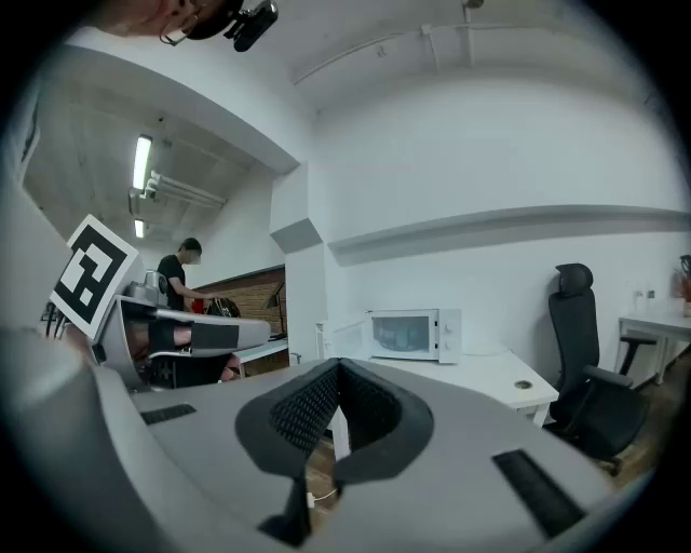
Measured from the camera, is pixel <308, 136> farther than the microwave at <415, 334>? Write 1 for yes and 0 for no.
1
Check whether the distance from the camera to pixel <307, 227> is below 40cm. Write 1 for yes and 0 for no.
0
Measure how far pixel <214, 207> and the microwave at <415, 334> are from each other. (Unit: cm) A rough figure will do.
approx. 348cm
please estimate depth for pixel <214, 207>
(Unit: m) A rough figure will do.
approx. 2.34m
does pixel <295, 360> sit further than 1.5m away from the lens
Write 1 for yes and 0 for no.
0
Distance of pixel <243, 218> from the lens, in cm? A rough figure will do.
approx. 185cm
